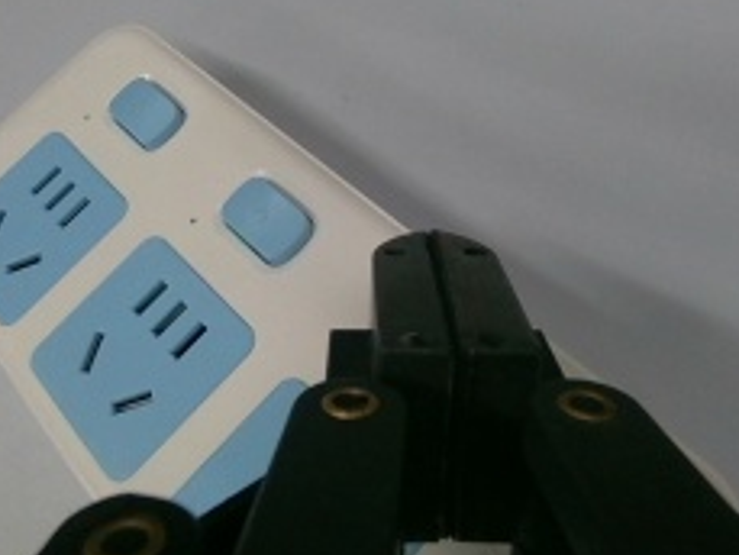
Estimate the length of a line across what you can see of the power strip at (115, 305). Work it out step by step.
True size ≈ 6.9 cm
Edges: (34, 411), (259, 120)
Size in pixels = √((259 - 34)² + (411 - 120)²) = 368 px
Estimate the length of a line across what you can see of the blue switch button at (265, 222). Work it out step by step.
True size ≈ 1.2 cm
Edges: (246, 242), (291, 197)
Size in pixels = √((291 - 246)² + (242 - 197)²) = 64 px
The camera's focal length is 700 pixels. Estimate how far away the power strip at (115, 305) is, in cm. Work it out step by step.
Distance = focal length · true size / size in pixels = 700 · 6.9 / 368 = 13.1 cm
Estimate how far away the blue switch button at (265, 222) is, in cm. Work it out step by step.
Distance = focal length · true size / size in pixels = 700 · 1.2 / 64 = 13.1 cm
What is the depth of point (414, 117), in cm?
16.7
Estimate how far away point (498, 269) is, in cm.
9.2
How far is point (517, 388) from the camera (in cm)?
7.4
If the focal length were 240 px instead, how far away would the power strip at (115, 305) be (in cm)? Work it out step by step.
Distance = focal length · true size / size in pixels = 240 · 6.9 / 368 = 4.5 cm
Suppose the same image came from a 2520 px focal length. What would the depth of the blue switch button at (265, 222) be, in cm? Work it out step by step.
Distance = focal length · true size / size in pixels = 2520 · 1.2 / 64 = 47.2 cm
